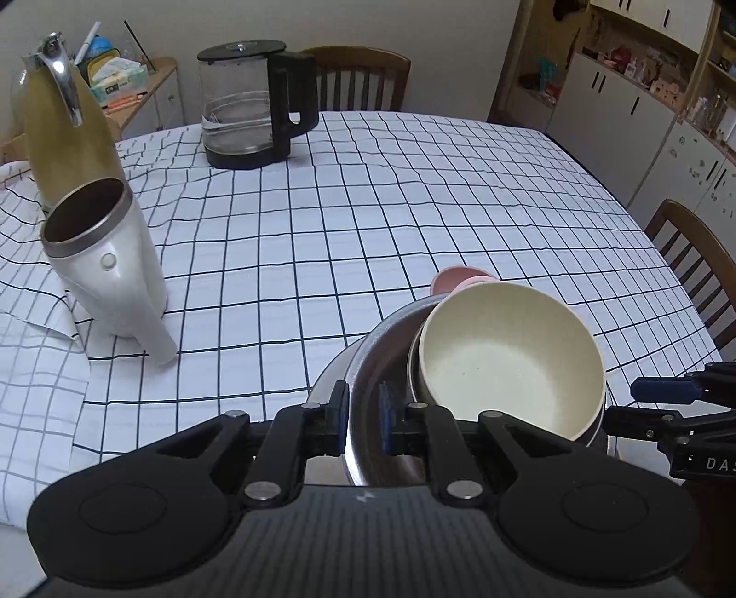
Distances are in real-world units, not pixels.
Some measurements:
The spot at pixel (118, 112) is how far from the spot at pixel (448, 150)? -> 73.6cm
Tell me the depth offset from the spot at pixel (448, 150) to the spot at pixel (472, 42). -> 44.9cm
How far back from the lens is the spot at pixel (634, 434)? -> 15.7cm
Camera-to-spot at pixel (118, 112) range? -> 54.7cm
Range to the spot at pixel (321, 93)? -> 107.7cm
From the camera, how far is the spot at pixel (305, 344)? -> 29.8cm
Find the distance between the spot at pixel (490, 200) and the camera. -> 46.9cm
What's the spatial distance between the spot at pixel (634, 434) and the spot at pixel (490, 200)? -> 39.4cm
